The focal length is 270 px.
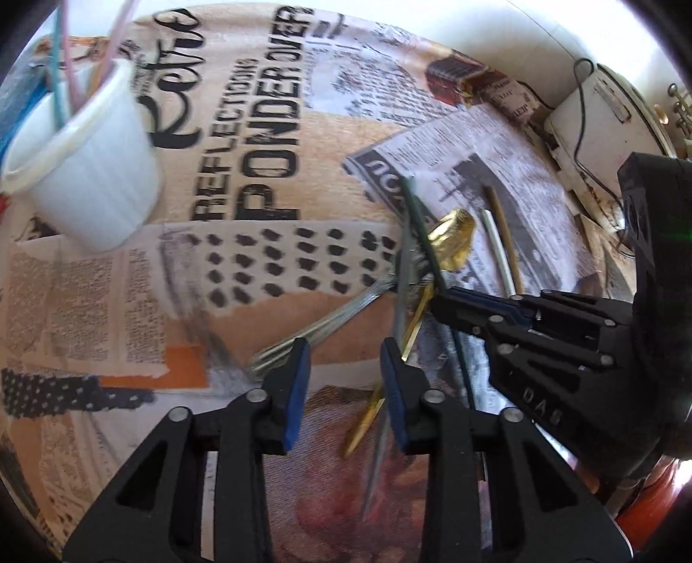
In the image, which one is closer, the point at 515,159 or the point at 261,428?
the point at 261,428

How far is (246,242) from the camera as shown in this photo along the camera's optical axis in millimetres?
146

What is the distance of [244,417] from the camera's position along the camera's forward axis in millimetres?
66

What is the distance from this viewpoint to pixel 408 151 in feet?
0.669

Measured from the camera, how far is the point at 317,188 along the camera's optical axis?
0.554 feet

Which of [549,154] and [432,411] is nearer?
[432,411]

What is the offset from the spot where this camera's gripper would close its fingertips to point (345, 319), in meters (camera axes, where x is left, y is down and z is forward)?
(0.000, -0.012, 0.018)

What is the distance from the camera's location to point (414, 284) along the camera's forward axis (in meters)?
0.167

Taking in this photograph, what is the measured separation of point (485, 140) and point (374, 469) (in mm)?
334

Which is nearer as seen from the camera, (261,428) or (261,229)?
(261,428)

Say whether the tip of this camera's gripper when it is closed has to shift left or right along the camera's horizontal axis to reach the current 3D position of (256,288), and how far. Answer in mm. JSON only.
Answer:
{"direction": "left", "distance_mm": 49}

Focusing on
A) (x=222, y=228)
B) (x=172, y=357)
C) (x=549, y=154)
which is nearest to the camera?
(x=172, y=357)

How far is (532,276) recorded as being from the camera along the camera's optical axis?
0.204 m

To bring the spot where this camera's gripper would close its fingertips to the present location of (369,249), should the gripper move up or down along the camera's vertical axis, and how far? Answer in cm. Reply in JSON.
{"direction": "up", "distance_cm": 5.3}

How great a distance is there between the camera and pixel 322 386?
0.134 metres

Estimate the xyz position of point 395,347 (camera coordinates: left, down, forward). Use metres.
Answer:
(-0.021, 0.029, 0.109)

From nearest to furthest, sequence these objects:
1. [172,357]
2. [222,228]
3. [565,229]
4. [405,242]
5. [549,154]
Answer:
1. [172,357]
2. [222,228]
3. [405,242]
4. [565,229]
5. [549,154]

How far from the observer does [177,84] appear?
0.549 ft

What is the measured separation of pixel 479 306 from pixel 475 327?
0.012m

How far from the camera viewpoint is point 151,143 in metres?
0.146

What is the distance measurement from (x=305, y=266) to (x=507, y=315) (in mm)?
114

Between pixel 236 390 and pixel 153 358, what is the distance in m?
0.052

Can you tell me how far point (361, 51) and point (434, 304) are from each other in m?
0.320

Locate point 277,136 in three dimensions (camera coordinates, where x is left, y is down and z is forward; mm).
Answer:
(52, -107, 175)

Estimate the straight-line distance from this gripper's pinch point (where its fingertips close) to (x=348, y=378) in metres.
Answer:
0.022

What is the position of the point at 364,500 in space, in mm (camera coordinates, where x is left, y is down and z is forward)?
(-11, 132, 118)

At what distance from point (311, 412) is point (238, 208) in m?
0.126
